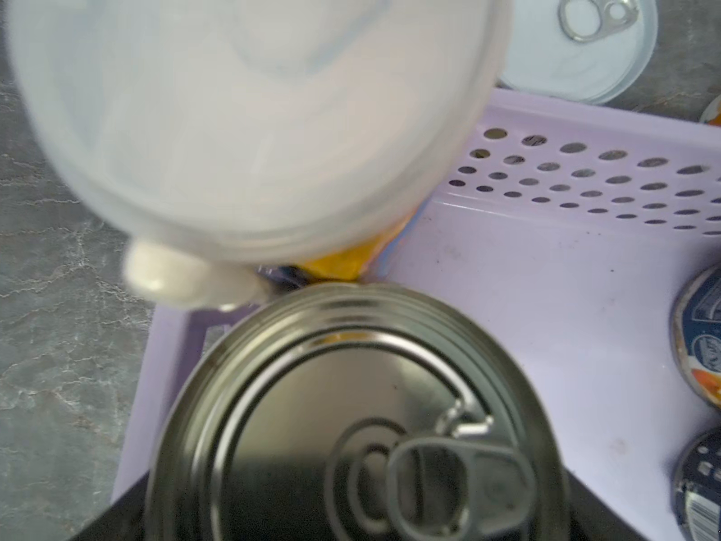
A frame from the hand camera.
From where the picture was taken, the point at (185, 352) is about 4 inches away.
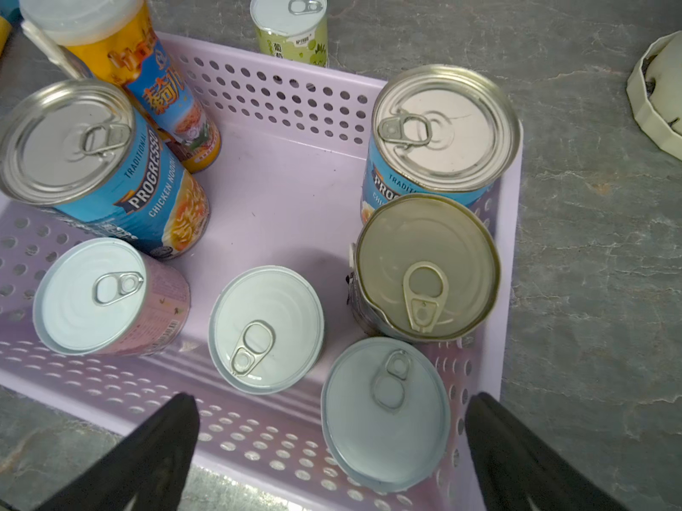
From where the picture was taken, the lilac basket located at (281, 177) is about 11 inches away.
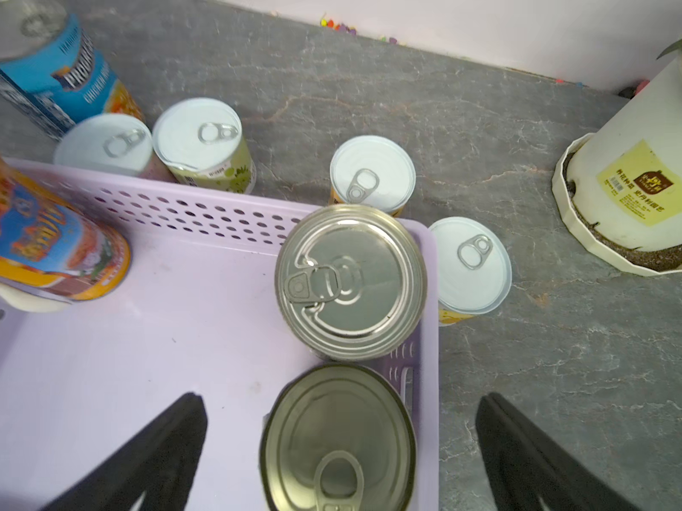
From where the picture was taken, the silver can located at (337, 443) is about 5 inches away.
